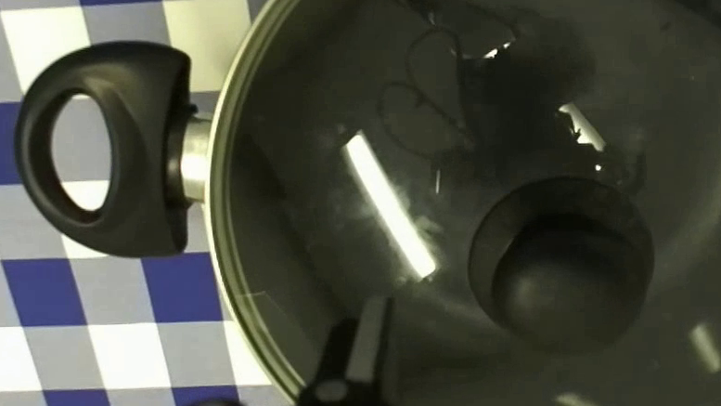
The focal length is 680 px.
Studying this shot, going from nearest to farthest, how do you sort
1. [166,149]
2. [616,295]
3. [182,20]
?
[616,295], [166,149], [182,20]

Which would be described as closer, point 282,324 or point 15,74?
point 282,324

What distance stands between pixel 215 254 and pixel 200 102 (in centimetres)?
11.7

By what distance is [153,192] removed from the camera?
10.62 inches

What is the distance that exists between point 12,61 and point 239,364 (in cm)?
20.0

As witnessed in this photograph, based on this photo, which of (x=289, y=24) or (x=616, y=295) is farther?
(x=289, y=24)

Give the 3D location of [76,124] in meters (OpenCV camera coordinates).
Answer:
(-0.145, -0.040, 0.378)

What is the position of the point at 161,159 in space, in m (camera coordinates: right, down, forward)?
(-0.072, -0.016, 0.265)

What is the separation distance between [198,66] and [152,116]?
10.0 cm

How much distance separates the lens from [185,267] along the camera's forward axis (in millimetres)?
401

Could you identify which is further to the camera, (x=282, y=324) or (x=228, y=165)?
(x=282, y=324)

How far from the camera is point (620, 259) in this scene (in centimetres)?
18.4

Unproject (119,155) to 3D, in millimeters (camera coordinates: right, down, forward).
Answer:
(-87, -17, 264)

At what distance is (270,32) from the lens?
0.789 feet

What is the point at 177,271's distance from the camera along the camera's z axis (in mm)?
403

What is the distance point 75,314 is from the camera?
0.424 metres

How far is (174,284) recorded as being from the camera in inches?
15.99

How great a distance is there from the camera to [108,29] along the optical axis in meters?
0.357

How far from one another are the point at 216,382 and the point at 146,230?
179mm

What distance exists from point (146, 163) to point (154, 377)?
21.3cm

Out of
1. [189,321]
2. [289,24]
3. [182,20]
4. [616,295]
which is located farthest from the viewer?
[189,321]

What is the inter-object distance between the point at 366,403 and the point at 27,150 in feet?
0.651

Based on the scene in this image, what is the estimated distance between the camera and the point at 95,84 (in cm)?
25.3
